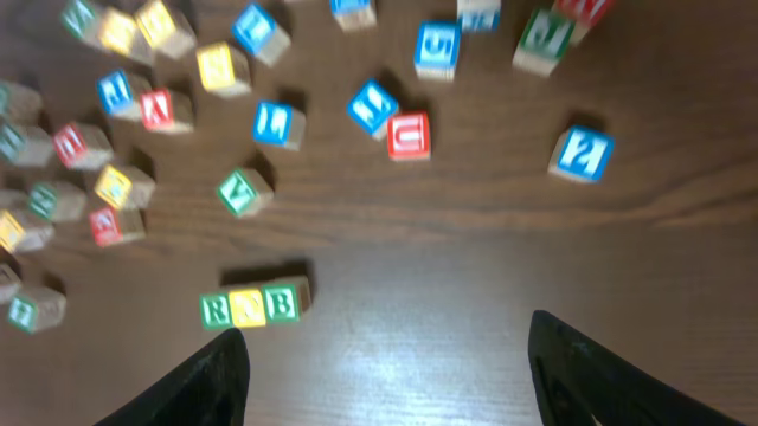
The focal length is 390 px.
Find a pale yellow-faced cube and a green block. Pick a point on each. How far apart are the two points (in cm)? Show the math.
Pale yellow-faced cube: pixel (222, 60), depth ≈ 31.6 cm
Green block: pixel (214, 302), depth ≈ 32.8 cm
Offset in the image plane ≈ 20.3 cm
Depth offset = 32.8 - 31.6 = 1.2 cm
Distance = √(offset in the image plane² + depth offset²) = √(20.3² + 1.2²) = 20.3 cm
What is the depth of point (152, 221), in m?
0.373
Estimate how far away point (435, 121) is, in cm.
31.2
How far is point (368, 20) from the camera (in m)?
0.311
